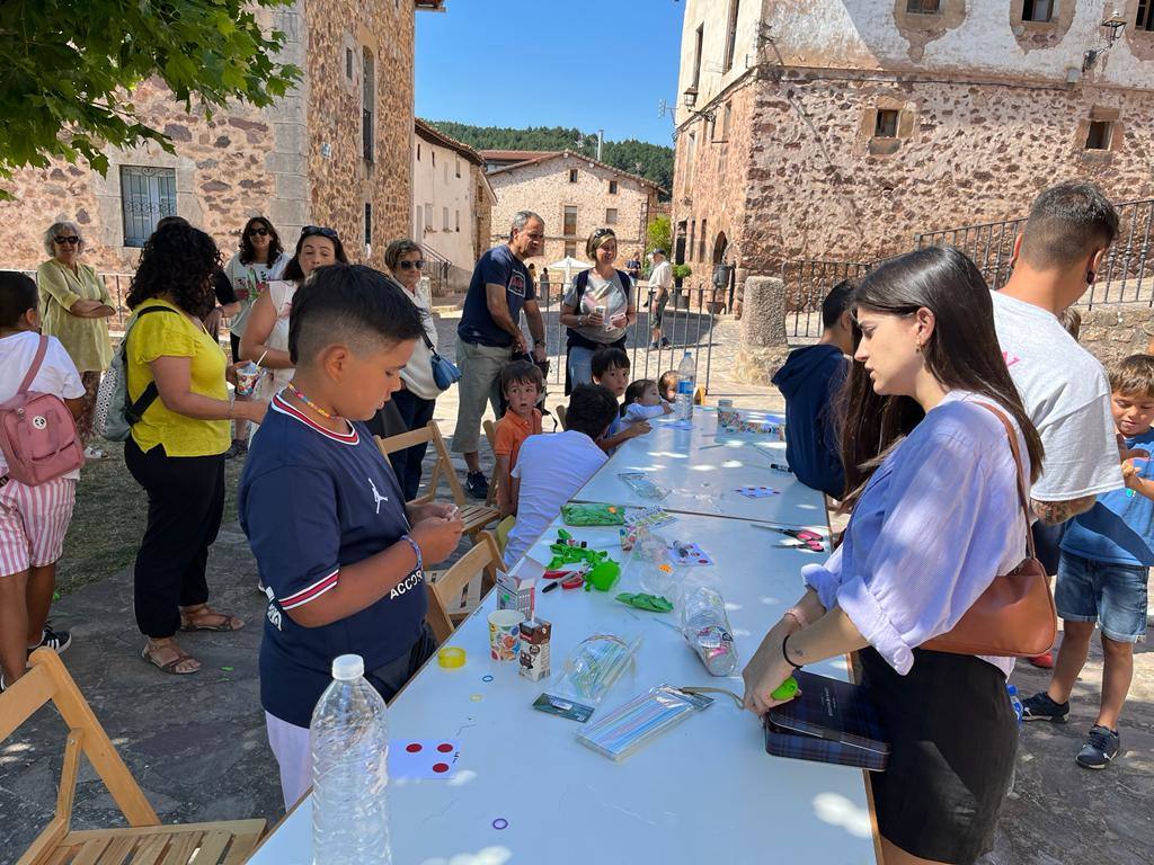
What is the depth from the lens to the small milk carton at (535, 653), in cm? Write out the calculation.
Edge pixels: (536, 618), (533, 681)
Real size parallel to the image plane ~ 15.3 cm
Size in pixels = sqrt((536 - 533)**2 + (681 - 618)**2) = 63 px
Focal length ~ 750 px
Distance = focal length * real size / size in pixels = 750 * 15.3 / 63 = 182.1 cm
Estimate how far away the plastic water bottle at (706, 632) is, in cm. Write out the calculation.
Edge pixels: (696, 588), (721, 677)
Real size parallel to the image plane ~ 24.2 cm
Size in pixels = sqrt((721 - 696)**2 + (677 - 588)**2) = 92 px
Distance = focal length * real size / size in pixels = 750 * 24.2 / 92 = 197.3 cm
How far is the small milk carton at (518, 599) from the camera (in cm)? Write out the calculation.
Edge pixels: (525, 577), (525, 620)
Real size parallel to the image plane ~ 11.5 cm
Size in pixels = 620 - 577 = 43 px
Distance = focal length * real size / size in pixels = 750 * 11.5 / 43 = 200.6 cm
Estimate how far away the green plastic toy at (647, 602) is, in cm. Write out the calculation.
Edge pixels: (616, 596), (673, 608)
Real size parallel to the image plane ~ 17.5 cm
Size in pixels = sqrt((673 - 616)**2 + (608 - 596)**2) = 58 px
Distance = focal length * real size / size in pixels = 750 * 17.5 / 58 = 226.3 cm
